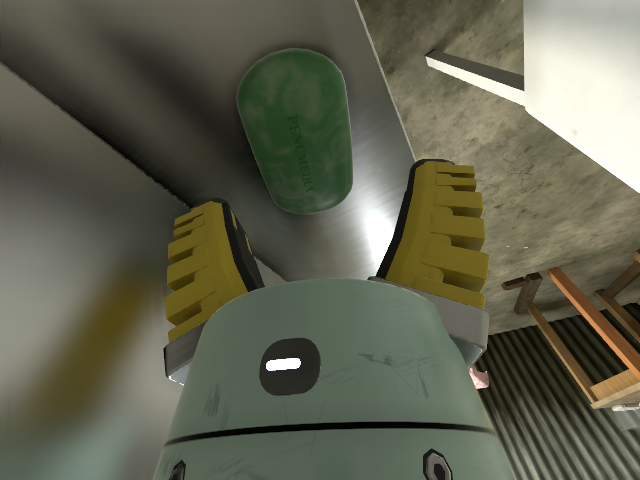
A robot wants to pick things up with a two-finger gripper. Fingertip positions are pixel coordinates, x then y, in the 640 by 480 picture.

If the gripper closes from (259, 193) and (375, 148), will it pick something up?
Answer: Yes

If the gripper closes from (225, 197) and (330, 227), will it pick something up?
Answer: No

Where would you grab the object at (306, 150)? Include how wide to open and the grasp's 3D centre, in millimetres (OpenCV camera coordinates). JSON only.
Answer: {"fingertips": [[242, 149], [368, 124]], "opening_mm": 76, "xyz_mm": [-10, -61, 140]}

